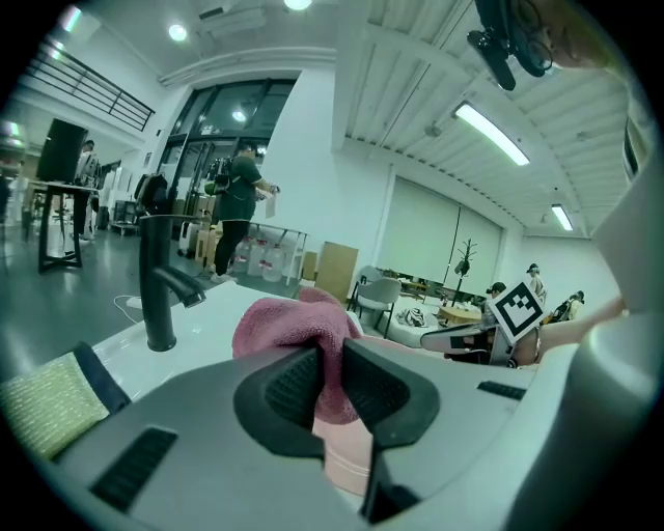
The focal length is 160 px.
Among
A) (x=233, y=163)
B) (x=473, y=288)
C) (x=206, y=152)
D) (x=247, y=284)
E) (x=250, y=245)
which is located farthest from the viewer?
(x=473, y=288)

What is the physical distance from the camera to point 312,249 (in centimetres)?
277.8

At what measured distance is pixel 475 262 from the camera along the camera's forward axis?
3.218 metres

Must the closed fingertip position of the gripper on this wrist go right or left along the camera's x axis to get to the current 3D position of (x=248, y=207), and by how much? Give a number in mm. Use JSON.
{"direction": "left", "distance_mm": 888}

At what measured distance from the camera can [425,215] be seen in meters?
2.953

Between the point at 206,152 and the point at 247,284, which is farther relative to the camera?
the point at 206,152

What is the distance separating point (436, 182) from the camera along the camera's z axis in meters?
2.755

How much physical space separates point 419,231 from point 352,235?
1.468 meters

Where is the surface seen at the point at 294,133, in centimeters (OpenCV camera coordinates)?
(-70.1, -250.8, 249.3)

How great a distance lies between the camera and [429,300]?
116.60 inches

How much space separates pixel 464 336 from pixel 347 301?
8.991 ft

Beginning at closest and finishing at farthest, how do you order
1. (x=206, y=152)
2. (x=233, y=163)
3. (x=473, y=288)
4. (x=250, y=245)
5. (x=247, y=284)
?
(x=233, y=163), (x=247, y=284), (x=250, y=245), (x=206, y=152), (x=473, y=288)

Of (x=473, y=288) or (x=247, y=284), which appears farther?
(x=473, y=288)

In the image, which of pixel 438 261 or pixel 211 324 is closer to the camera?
pixel 211 324

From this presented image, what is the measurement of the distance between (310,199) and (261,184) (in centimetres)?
124.8

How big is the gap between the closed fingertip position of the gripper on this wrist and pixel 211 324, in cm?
27.8

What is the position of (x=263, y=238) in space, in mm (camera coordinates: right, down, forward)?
(-1138, -428, 2524)

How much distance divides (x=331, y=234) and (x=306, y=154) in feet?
5.266

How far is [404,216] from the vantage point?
9.562ft

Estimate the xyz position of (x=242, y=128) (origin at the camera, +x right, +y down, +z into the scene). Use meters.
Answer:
(-2.028, -3.114, 2.676)

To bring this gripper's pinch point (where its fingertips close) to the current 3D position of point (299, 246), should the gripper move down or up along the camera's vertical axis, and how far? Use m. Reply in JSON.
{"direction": "up", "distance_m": 0.330}

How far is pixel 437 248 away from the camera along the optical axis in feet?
10.076

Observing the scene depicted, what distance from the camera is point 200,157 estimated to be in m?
2.684

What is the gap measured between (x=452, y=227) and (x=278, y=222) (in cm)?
374.5

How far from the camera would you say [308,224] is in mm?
2726

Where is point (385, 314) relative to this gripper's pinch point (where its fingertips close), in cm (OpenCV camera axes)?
(73.0, 64.2, 190.0)

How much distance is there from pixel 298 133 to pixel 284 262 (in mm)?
2504
